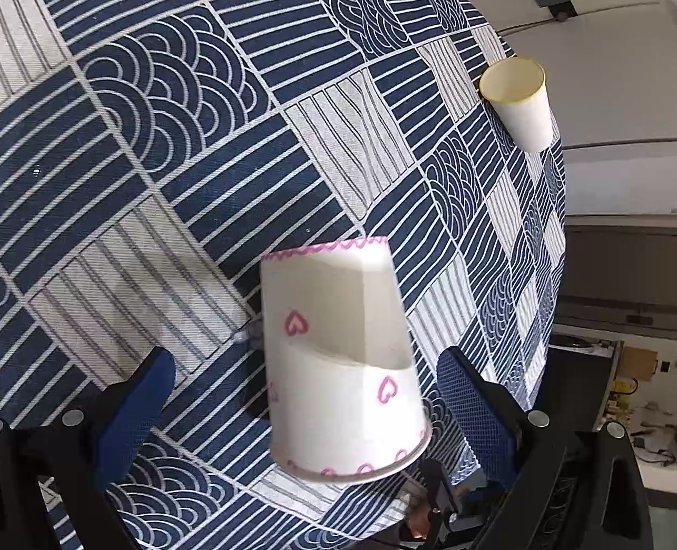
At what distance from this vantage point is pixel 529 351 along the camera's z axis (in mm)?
416

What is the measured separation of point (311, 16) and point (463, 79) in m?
0.173

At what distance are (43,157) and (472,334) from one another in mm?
331

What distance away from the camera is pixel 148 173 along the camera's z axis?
0.370 feet

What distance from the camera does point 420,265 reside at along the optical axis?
22.3 centimetres

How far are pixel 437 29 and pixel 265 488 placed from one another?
38.5 cm

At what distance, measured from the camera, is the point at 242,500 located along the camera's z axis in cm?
15.3

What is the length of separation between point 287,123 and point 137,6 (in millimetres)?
104

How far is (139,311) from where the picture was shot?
116 millimetres

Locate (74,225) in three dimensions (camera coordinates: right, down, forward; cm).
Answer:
(-10.3, -1.8, 9.6)

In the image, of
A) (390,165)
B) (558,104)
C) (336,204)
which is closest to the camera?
(336,204)

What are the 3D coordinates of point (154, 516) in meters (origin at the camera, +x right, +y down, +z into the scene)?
(-0.096, 0.136, 0.120)

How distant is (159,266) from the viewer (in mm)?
121

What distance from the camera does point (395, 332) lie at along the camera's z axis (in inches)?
4.73

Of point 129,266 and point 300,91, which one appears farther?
point 300,91

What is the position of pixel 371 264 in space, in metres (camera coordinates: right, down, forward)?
(0.012, -0.004, 0.116)

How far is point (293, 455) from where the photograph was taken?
0.115 m

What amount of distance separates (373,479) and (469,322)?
0.202 metres

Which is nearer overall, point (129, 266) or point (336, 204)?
point (129, 266)

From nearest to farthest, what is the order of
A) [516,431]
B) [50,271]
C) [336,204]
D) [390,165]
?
[516,431], [50,271], [336,204], [390,165]

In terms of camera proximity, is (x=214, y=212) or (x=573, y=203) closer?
(x=214, y=212)

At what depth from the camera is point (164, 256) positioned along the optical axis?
0.121 metres
